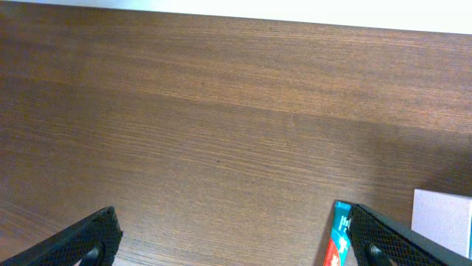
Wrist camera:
Q: lateral offset of the toothpaste tube from the end effector's fingertips. Report lengths in cm. Round it. -> 14 cm right
For the tool to point directly at the toothpaste tube, does it move up or down in the camera picture? -> Down
After a 20 cm push forward along its pointing axis, is the end effector still shy of the toothpaste tube? (yes/no) -> No
